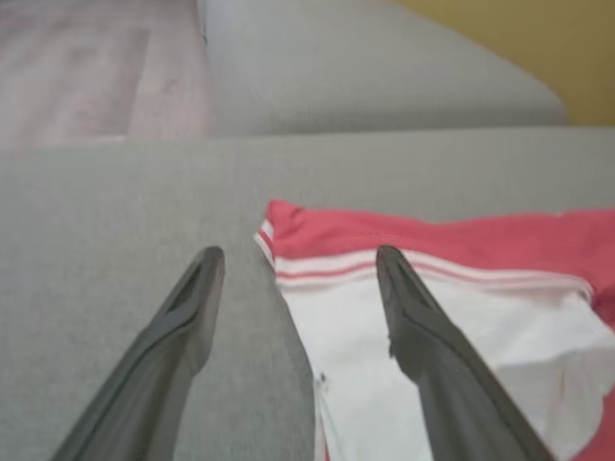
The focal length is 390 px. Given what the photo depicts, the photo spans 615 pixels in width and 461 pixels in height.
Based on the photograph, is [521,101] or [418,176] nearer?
[418,176]

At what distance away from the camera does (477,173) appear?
0.33 meters

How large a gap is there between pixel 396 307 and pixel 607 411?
0.489 feet

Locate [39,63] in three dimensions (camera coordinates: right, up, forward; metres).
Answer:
(-1.055, 0.658, 1.460)

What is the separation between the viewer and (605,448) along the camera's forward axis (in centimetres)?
15.5

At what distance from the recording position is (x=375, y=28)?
760 mm

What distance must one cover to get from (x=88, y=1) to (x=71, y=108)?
5.347 feet

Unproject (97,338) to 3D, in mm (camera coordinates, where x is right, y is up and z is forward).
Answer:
(-101, -52, 181)

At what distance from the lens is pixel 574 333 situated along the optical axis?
16.8 centimetres

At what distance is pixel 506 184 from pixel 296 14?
2.191 feet

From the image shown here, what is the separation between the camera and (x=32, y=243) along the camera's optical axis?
0.23m

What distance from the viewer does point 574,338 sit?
16.6 cm

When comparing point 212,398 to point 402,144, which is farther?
point 402,144

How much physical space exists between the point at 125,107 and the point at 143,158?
3.476 feet

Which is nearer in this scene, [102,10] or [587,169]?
[587,169]

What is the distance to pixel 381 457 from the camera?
0.14 m

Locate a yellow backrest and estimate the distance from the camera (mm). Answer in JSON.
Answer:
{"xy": [586, 23], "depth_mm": 645}

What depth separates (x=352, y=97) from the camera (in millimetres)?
538
